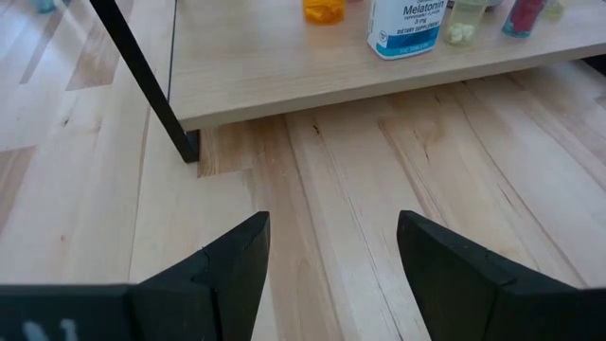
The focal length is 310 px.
Tell me which way, left or right, the TCP should go for the white bottle.
Right.
What is the remaining forward travel for the fingers to reach the white bottle? A rough figure will do. Don't use digits.
Six inches.
